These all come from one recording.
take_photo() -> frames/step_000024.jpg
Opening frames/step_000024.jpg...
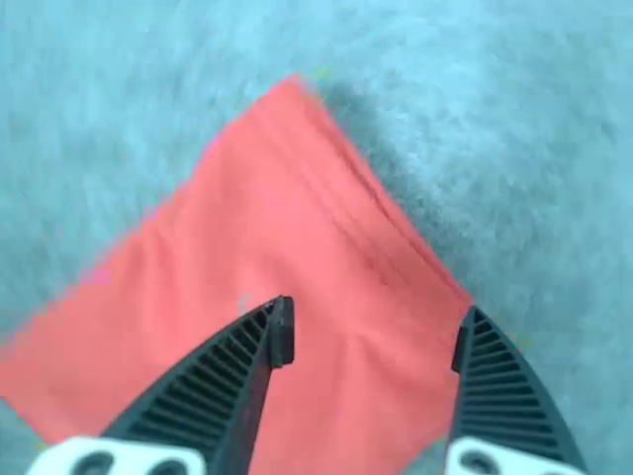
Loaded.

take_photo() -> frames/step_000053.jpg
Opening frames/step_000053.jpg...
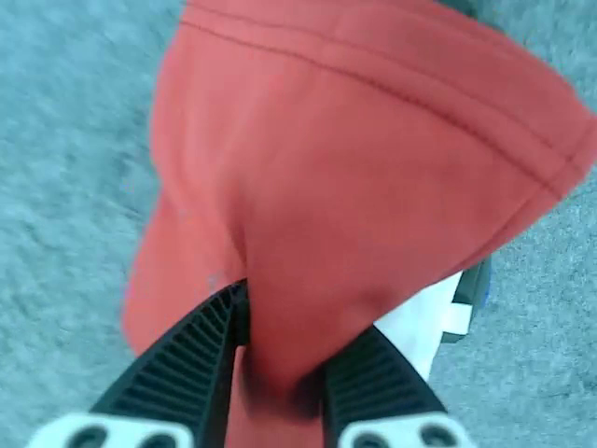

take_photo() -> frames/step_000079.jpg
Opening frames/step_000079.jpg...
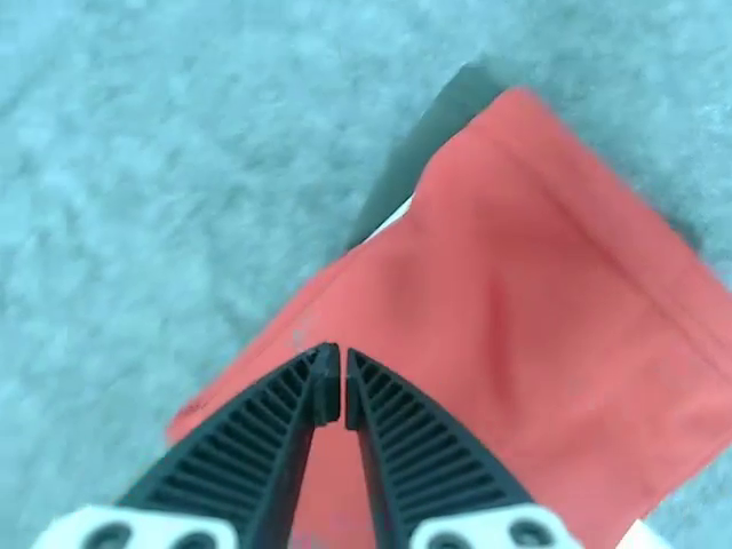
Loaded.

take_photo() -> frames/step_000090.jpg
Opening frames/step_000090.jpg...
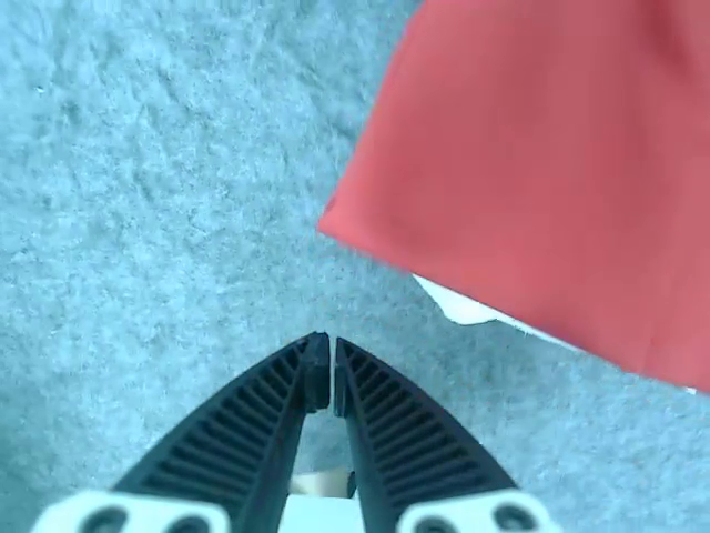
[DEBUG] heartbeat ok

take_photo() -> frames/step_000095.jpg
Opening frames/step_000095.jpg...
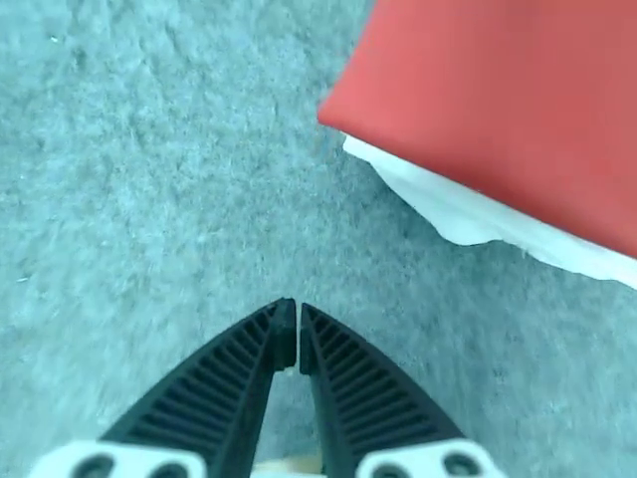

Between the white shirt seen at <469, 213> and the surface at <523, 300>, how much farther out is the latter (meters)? ~0.064 metres.
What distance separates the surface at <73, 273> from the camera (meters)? ~0.215 metres.
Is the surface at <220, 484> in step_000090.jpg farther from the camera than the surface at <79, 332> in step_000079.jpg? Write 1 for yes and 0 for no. 0
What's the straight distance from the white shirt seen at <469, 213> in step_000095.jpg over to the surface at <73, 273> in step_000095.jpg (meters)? ~0.182 metres.
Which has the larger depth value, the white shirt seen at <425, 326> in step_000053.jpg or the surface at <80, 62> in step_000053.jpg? The surface at <80, 62> in step_000053.jpg.
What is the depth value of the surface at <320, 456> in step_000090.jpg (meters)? ~0.270 metres.
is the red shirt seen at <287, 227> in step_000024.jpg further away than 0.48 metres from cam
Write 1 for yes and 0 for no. 0
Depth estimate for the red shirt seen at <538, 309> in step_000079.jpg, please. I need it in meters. ~0.226 metres.
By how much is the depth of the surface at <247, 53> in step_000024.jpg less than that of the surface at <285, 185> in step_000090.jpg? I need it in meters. 0.033 metres.
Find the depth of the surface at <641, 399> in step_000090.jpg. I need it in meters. ~0.259 metres.
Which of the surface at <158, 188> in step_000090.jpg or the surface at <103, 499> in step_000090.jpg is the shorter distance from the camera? The surface at <103, 499> in step_000090.jpg.
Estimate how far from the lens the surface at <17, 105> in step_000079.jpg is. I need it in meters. ~0.211 metres.
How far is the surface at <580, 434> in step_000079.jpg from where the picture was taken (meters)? ~0.227 metres.
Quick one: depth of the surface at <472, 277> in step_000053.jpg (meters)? ~0.199 metres.
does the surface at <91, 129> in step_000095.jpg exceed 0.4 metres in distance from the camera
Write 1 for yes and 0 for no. 0
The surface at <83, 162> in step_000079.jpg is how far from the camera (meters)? ~0.219 metres.
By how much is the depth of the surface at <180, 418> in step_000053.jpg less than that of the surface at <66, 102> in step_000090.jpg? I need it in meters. 0.137 metres.
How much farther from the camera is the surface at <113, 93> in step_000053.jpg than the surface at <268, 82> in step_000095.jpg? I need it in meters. 0.035 metres.
